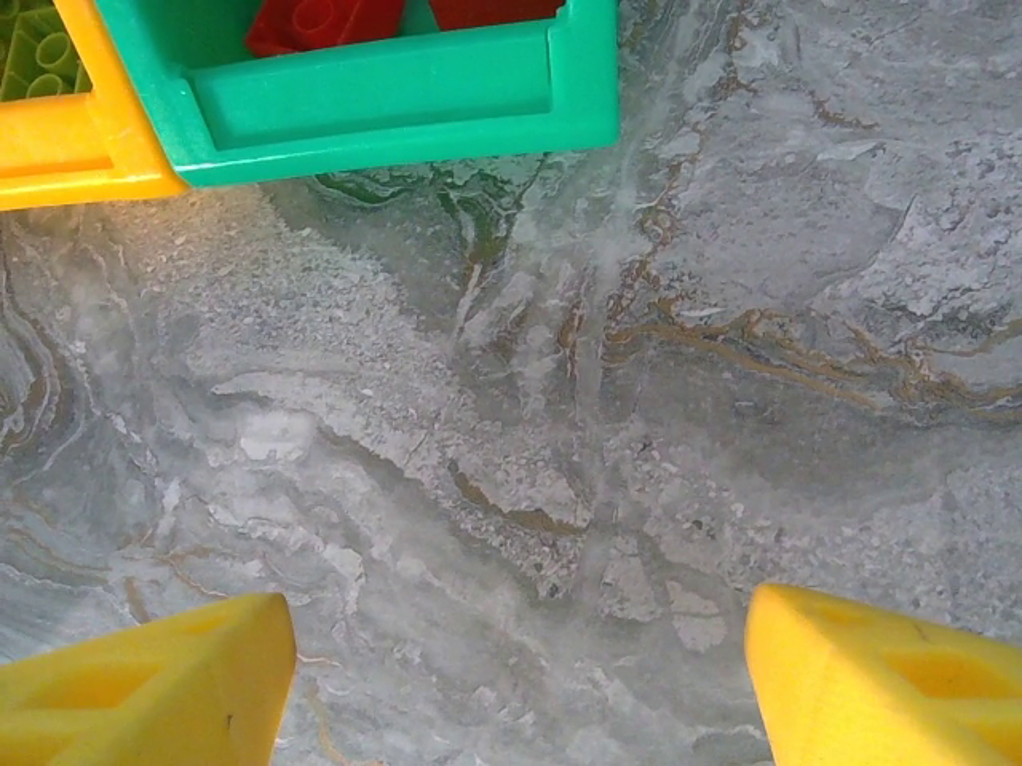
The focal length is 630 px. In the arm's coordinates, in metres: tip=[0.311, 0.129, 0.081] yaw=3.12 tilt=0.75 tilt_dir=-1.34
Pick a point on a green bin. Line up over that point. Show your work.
Green bin: at (385, 98)
Spot straight below the gripper: (579, 597)
Error right in the picture ≈ -0.036 m
Error up in the picture ≈ 0.119 m
Picture right, in the arm's axes = (cos(yaw), sin(yaw)) = (cos(3.12), sin(3.12)) = (-1.000, 0.022)
Picture up, in the arm's axes = (-sin(yaw), cos(yaw)) = (-0.022, -1.000)
Move = error right · picture right + error up · picture up = -0.036 · (-1.000, 0.022) + 0.119 · (-0.022, -1.000) = (0.033, -0.120) m
Target = tip + move = (0.311, 0.129) + (0.033, -0.120) = (0.344, 0.009) m
Distance to move = √(0.033² + (-0.120)²) = 0.124 m
Lined up to begin with (within 0.02 m)? 0.124 ≥ 0.02, so no
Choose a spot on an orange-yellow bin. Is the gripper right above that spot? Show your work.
Orange-yellow bin: at (66, 153)
Spot straight below the gripper: (579, 597)
Error right in the picture ≈ -0.133 m
Error up in the picture ≈ 0.121 m
Picture right, in the arm's axes = (cos(yaw), sin(yaw)) = (cos(3.12), sin(3.12)) = (-1.000, 0.022)
Picture up, in the arm's axes = (-sin(yaw), cos(yaw)) = (-0.022, -1.000)
Move = error right · picture right + error up · picture up = -0.133 · (-1.000, 0.022) + 0.121 · (-0.022, -1.000) = (0.130, -0.124) m
Target = tip + move = (0.311, 0.129) + (0.130, -0.124) = (0.441, 0.005) m
Distance to move = √(0.130² + (-0.124)²) = 0.180 m
Lined up (within 0.02 m)? 0.180 ≥ 0.02, so no
